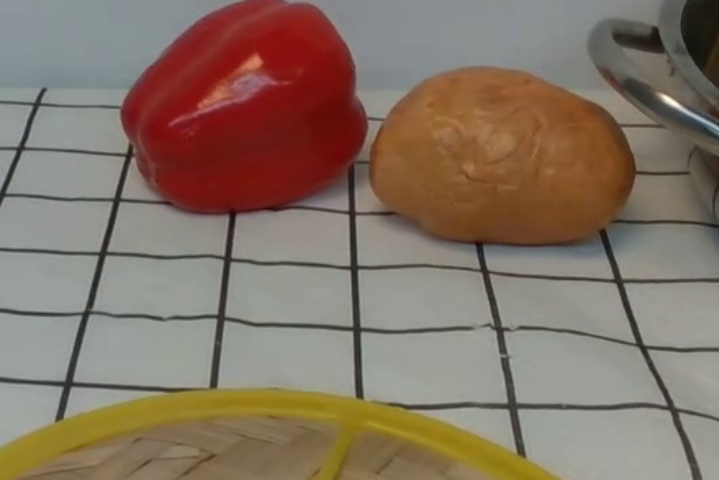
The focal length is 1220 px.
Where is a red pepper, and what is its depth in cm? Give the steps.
Position in the image: (242, 118)
Edge pixels: (134, 152), (354, 67)
Apparent size = sqrt((354 - 134)^2 + (152 - 67)^2) = 236 px
Actual size ≈ 8.9 cm
Distance from the camera = focal length * actual size / apparent size = 1220 * 8.9 / 236 = 46.0 cm
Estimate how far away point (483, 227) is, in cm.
44.9
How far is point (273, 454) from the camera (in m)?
0.356
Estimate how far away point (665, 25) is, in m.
0.443
